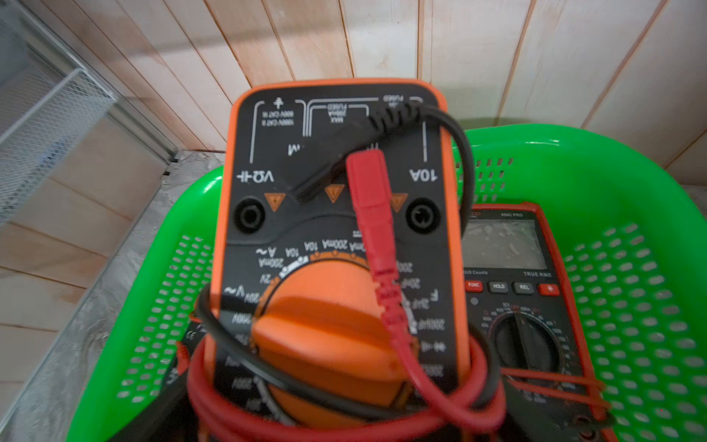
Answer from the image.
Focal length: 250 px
Which way to the orange multimeter at <293, 297> from the tool tip, left or right?
Answer:
left
Are my fingertips within 29 cm of the green basket at <627, 223>? (yes/no)
Answer:
yes
Say the depth of the orange multimeter at <293, 297>. In cm, please.
Answer:
7.2
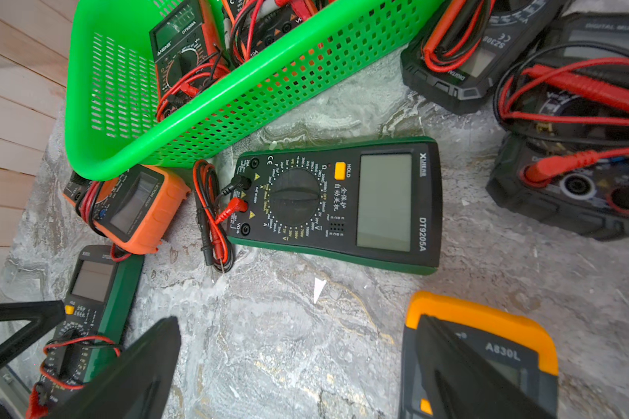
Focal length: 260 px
Which way to the basket at <114, 137> from the tool tip, left or right?
Answer:
left
Are my fingertips within 21 cm of the orange multimeter at <506, 340>? (yes/no)
Answer:
yes
Say the depth of the basket at <114, 137>. In cm, please.
Answer:
26.1
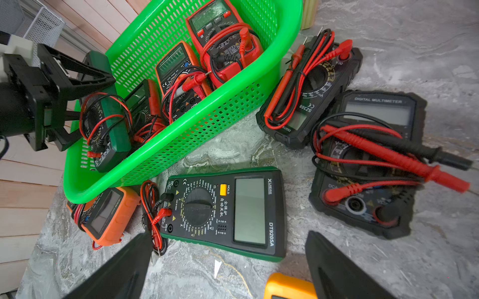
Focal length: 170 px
Which way to the orange multimeter at <103, 217> from the tool tip, left or right?
Answer:
left
Are my fingertips within 30 cm of the green-edged multimeter at <227, 207>? (yes/no)
Answer:
yes
Say the depth of the red multimeter at <215, 24>. In cm, please.
Answer:
25.5
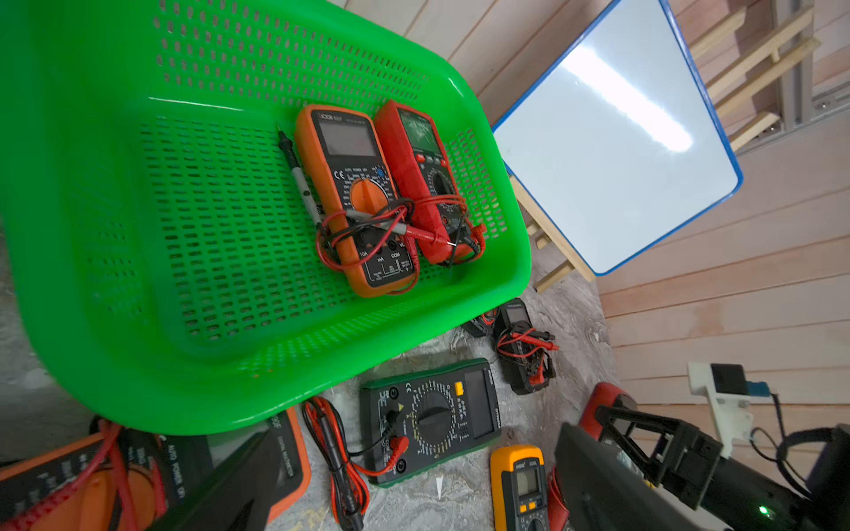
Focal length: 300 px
Which way to the orange multimeter at <338, 144> from the tool tip, left or right?
Answer:
left
Are my fingertips within 10 cm of the green basket at <193, 321>? (yes/no)
Answer:
no
Say the depth of the orange multimeter at <338, 144>. In cm, please.
Answer:
27.2
